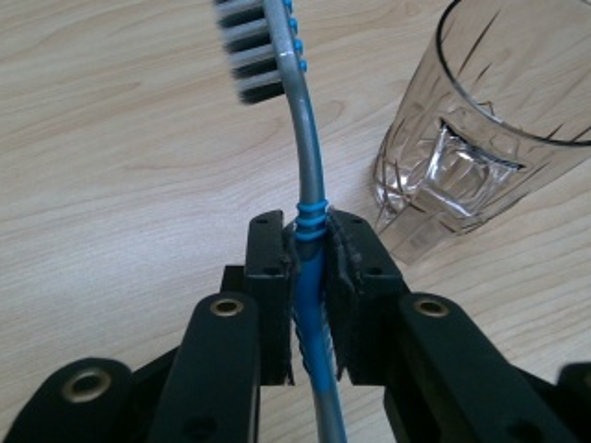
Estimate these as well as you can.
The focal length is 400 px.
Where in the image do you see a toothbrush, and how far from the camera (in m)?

309,268, 0.10m

